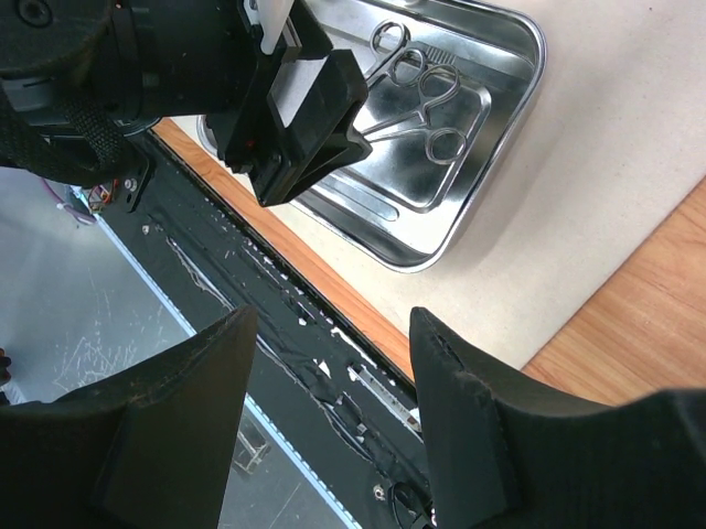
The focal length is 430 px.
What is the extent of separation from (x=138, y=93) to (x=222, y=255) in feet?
0.836

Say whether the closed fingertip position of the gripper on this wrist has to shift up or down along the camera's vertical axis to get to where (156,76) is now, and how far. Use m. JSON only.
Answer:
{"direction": "up", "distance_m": 0.094}

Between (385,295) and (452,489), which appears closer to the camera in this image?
(452,489)

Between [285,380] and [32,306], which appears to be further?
[32,306]

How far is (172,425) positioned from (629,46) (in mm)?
291

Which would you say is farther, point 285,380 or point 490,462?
point 285,380

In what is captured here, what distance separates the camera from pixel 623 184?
243 mm

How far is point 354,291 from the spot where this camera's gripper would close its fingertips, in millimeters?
192

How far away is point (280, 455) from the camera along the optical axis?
388 millimetres

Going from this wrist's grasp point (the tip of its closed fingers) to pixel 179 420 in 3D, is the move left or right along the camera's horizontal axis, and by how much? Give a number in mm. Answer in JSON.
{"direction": "left", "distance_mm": 27}

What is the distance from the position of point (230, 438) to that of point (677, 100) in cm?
27.4

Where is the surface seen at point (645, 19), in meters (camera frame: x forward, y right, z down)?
(0.234, 0.163, -0.134)

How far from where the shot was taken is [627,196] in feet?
0.797

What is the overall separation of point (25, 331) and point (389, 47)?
65.2 cm

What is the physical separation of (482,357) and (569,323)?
19.7 centimetres

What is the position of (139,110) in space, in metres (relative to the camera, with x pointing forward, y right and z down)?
(0.178, -0.088, -0.063)

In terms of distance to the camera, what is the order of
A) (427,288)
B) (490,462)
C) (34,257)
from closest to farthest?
(490,462)
(427,288)
(34,257)

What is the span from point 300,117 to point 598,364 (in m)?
0.224

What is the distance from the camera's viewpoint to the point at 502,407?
64mm

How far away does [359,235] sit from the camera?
1.041 ft

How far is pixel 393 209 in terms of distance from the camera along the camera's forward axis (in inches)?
12.48

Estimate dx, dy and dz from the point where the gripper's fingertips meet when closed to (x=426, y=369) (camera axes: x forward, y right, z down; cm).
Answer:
(-3.1, 2.7, 1.0)

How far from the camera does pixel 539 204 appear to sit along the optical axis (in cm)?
26.6

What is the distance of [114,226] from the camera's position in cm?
50.0

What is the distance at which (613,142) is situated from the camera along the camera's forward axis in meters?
0.245

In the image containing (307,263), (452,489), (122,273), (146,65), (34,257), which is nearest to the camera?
(452,489)

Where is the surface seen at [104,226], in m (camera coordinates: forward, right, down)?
(0.510, -0.294, -0.042)
